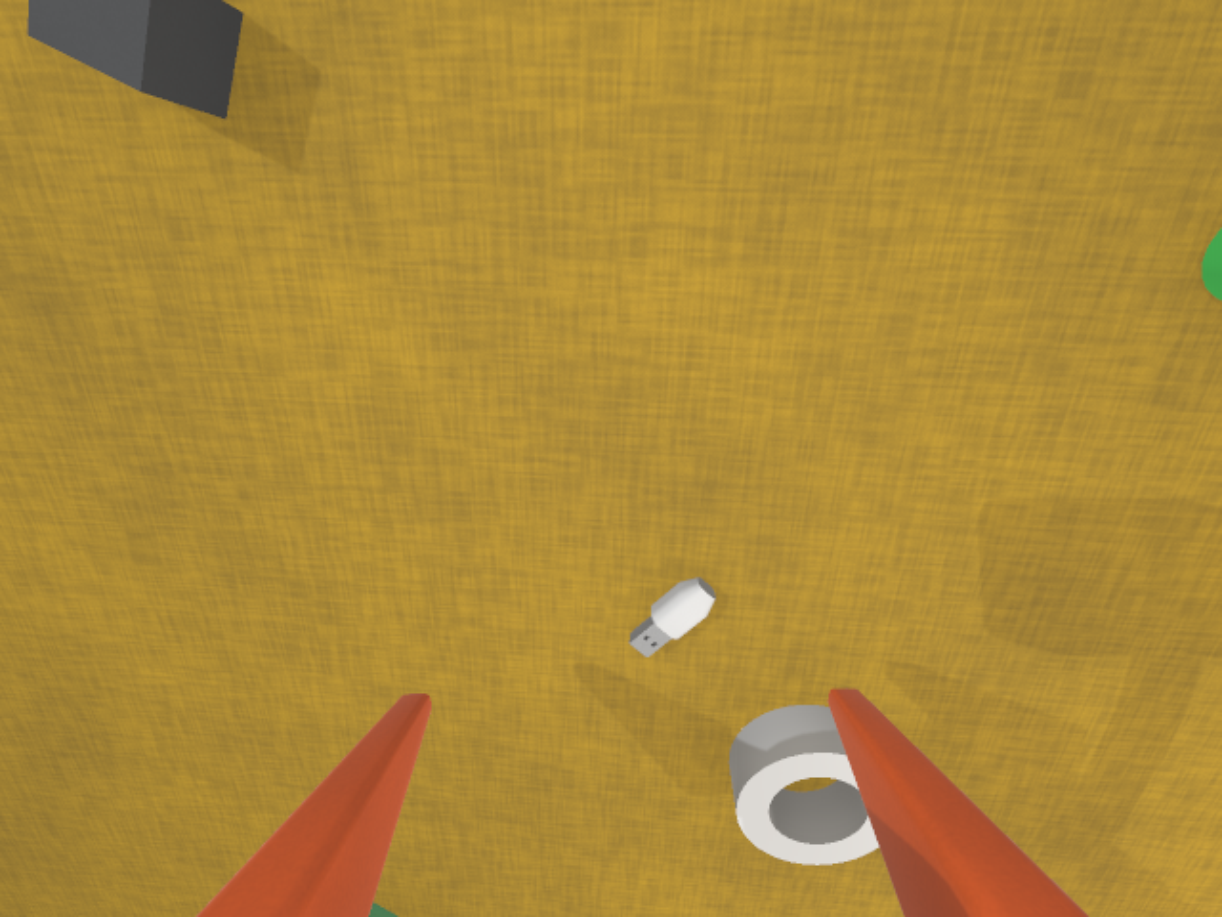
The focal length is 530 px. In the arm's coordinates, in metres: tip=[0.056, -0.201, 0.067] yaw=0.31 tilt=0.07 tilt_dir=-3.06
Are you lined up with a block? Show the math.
Block: pixel (149, 44)
Going straight down, the gripper lands at: (634, 594)
Error right in the image ≈ -0.096 m
Error up in the image ≈ 0.146 m
Image right, in the arm's axes = (cos(yaw), sin(yaw)) = (cos(0.31), sin(0.31)) = (0.952, 0.305)
Image up, in the arm's axes = (-sin(yaw), cos(yaw)) = (-0.305, 0.952)
Move = error right * image right + error up * image up = -0.096 * (0.952, 0.305) + 0.146 * (-0.305, 0.952) = (-0.136, 0.110) m
Target = tip + move = (0.056, -0.201) + (-0.136, 0.110) = (-0.080, -0.091) m
Distance to move = sqrt((-0.136)^2 + 0.110^2) = 0.175 m
Lined up (within 0.02 m)? 0.175 >= 0.02, so no
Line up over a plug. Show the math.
Plug: pixel (673, 616)
Going straight down, the gripper lands at: (634, 594)
Error right in the image ≈ 0.013 m
Error up in the image ≈ 0.000 m
Image right, in the arm's axes = (cos(yaw), sin(yaw)) = (cos(0.31), sin(0.31)) = (0.952, 0.305)
Image up, in the arm's axes = (-sin(yaw), cos(yaw)) = (-0.305, 0.952)
Move = error right * image right + error up * image up = 0.013 * (0.952, 0.305) + 0.000 * (-0.305, 0.952) = (0.012, 0.004) m
Target = tip + move = (0.056, -0.201) + (0.012, 0.004) = (0.068, -0.197) m
Distance to move = sqrt(0.012^2 + 0.004^2) = 0.013 m
Lined up already (within 0.02 m)? 0.013 < 0.02, so yes
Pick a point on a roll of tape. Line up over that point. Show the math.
Roll of tape: pixel (799, 814)
Going straight down, the gripper lands at: (634, 594)
Error right in the image ≈ 0.060 m
Error up in the image ≈ -0.086 m
Image right, in the arm's axes = (cos(yaw), sin(yaw)) = (cos(0.31), sin(0.31)) = (0.952, 0.305)
Image up, in the arm's axes = (-sin(yaw), cos(yaw)) = (-0.305, 0.952)
Move = error right * image right + error up * image up = 0.060 * (0.952, 0.305) + (-0.086) * (-0.305, 0.952) = (0.083, -0.064) m
Target = tip + move = (0.056, -0.201) + (0.083, -0.064) = (0.139, -0.265) m
Distance to move = sqrt(0.083^2 + (-0.064)^2) = 0.105 m
Lined up already (within 0.02 m)? 0.105 >= 0.02, so no
